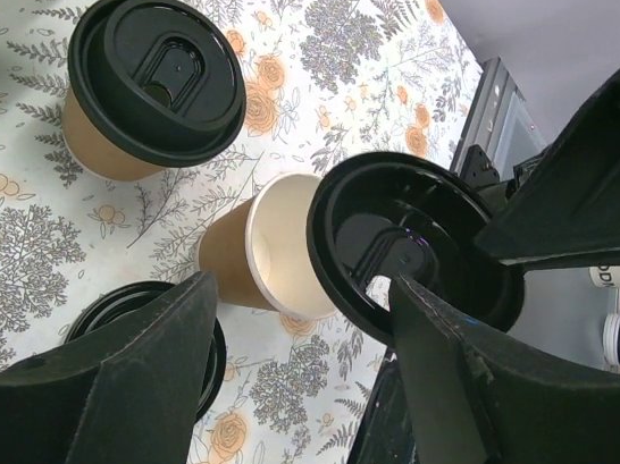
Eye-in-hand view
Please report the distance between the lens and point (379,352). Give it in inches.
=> ~16.4 in.
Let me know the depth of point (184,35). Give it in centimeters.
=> ~21.6 cm.
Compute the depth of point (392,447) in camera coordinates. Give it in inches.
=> ~16.1 in.
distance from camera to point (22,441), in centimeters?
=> ~5.3 cm.
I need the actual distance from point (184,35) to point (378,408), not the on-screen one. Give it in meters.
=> ~0.344 m.
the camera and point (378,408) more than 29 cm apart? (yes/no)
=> Yes.
